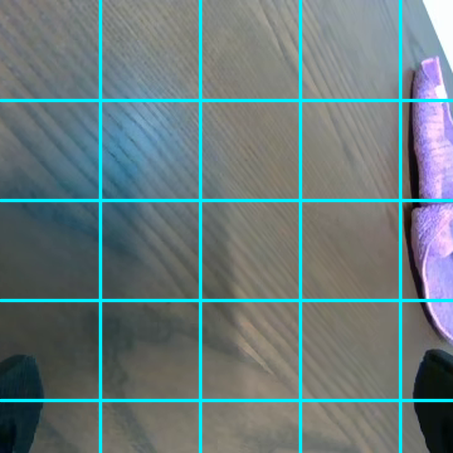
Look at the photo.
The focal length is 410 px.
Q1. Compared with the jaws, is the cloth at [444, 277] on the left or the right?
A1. right

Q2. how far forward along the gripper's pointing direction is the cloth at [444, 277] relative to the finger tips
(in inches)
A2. 10.9

